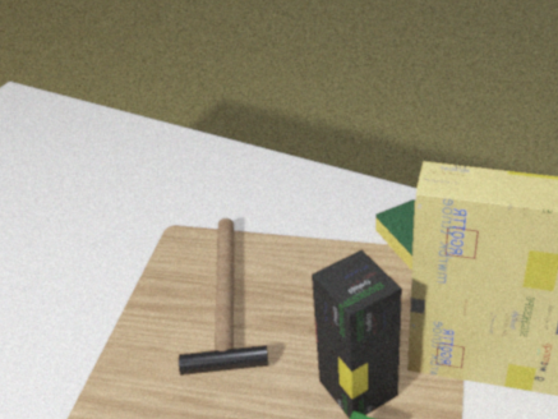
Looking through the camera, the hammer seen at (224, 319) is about 0.98m away.
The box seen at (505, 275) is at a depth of 0.77m.
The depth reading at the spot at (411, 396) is 0.89m.
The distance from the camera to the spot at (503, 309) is 0.81m.
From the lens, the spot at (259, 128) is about 2.67m away.
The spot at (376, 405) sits 0.88m from the camera.
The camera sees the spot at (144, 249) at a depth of 1.14m.
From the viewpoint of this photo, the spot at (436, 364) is 0.90m away.
